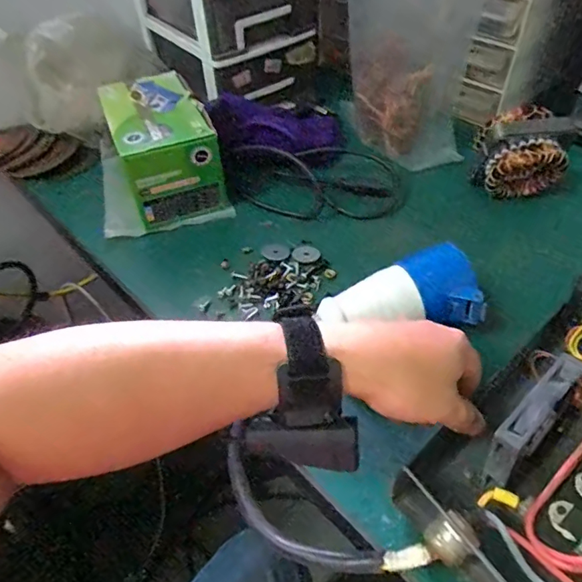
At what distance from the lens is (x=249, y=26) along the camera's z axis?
0.621 meters

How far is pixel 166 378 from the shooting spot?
0.255 metres

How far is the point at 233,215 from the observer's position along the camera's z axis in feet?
1.842

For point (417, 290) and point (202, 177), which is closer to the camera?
point (417, 290)

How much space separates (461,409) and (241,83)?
1.726 ft

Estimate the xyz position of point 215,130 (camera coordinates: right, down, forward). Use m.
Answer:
(-0.080, -0.170, 0.512)

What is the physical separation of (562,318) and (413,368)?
0.175 m

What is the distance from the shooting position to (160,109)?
548mm

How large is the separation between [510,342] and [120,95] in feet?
1.638

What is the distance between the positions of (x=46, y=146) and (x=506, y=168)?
56.8cm

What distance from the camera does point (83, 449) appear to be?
0.864ft

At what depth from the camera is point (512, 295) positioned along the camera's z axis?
17.94 inches

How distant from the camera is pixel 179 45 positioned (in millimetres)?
716

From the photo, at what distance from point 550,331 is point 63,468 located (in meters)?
0.355

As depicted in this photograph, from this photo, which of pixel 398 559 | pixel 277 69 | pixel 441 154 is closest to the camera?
pixel 398 559

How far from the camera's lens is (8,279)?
2.256 feet

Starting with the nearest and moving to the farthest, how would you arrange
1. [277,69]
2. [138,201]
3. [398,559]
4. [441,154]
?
[398,559] → [138,201] → [441,154] → [277,69]

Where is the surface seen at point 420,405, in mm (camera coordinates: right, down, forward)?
(77, 68, 290)

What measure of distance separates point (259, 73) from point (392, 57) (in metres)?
0.183

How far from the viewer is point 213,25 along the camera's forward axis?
59.3 centimetres

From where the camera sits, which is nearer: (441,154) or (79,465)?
(79,465)

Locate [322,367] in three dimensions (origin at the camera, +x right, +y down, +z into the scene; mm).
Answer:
(18, 42, 268)
